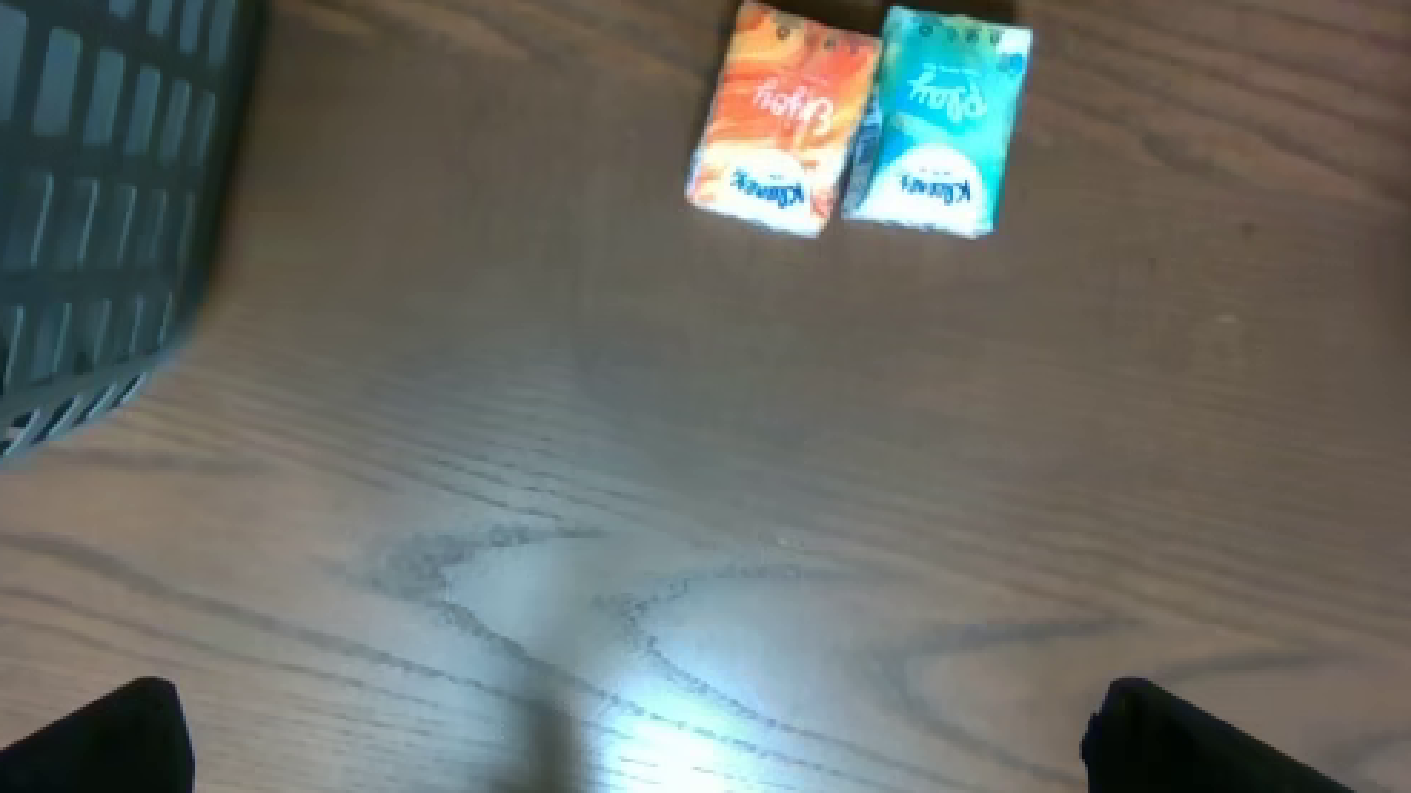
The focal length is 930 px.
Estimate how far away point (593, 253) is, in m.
0.38
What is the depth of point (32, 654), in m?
0.41
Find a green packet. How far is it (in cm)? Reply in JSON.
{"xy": [928, 161], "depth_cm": 33.1}
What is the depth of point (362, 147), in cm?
37.6
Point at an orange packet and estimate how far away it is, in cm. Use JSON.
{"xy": [797, 78], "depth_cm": 33.3}
